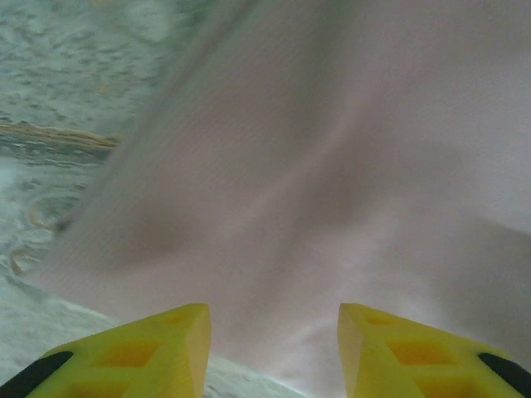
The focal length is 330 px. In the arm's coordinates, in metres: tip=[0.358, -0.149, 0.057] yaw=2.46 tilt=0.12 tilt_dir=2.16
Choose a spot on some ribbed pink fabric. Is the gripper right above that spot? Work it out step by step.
Ribbed pink fabric: pixel (330, 155)
Where the gripper would land: (262, 242)
Offset right in the image ≈ 0.024 m
Offset up in the image ≈ 0.035 m
Image right, in the arm's axes = (cos(yaw), sin(yaw)) = (cos(2.46), sin(2.46)) = (-0.777, 0.630)
Image up, in the arm's axes = (-sin(yaw), cos(yaw)) = (-0.630, -0.777)
Move = offset right × image right + offset up × image up = 0.024 × (-0.777, 0.630) + 0.035 × (-0.630, -0.777) = (-0.041, -0.012) m
New position = tip + move = (0.358, -0.149) + (-0.041, -0.012) = (0.317, -0.161) m
Length of the move = √((-0.041)² + (-0.012)²) = 0.043 m
Lined up (within 0.02 m)? 0.043 ≥ 0.02, so no
